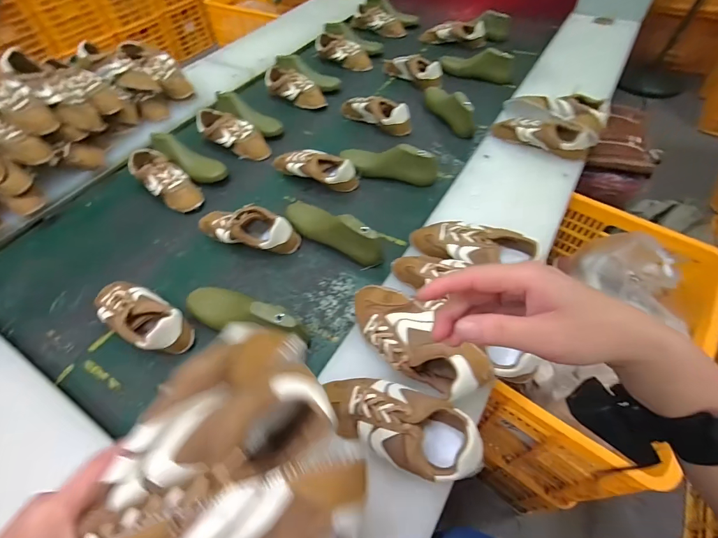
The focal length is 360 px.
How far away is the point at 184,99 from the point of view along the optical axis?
113.4 cm

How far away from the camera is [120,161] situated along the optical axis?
3.333 feet

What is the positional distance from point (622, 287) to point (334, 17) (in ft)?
5.206

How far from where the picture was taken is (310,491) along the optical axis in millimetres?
292

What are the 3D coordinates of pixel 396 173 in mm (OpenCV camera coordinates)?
(96, -246, 928)

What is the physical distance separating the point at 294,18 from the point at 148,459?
1.892 metres

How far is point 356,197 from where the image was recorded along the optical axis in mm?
921

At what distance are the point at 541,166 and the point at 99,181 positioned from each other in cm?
115.5

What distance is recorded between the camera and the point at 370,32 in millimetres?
1563

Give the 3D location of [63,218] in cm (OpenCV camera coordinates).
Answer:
(-75.9, -13.0, 92.5)

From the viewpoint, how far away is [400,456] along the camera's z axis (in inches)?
18.45

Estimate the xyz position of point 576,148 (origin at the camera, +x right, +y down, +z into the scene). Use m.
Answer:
(0.521, -0.288, 0.862)

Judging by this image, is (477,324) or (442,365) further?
(442,365)

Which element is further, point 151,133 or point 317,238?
point 151,133

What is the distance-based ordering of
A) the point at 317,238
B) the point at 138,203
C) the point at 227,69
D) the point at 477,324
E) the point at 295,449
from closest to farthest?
the point at 477,324 → the point at 295,449 → the point at 317,238 → the point at 138,203 → the point at 227,69

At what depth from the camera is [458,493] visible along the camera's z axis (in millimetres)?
1125

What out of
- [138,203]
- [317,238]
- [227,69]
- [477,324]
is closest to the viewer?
[477,324]

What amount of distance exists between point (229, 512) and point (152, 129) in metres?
1.130

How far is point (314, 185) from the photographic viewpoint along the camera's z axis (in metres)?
0.954

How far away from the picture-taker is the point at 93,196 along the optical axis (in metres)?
0.968

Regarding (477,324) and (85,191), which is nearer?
(477,324)

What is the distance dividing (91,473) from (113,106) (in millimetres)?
1065

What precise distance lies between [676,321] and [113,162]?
141.2 centimetres
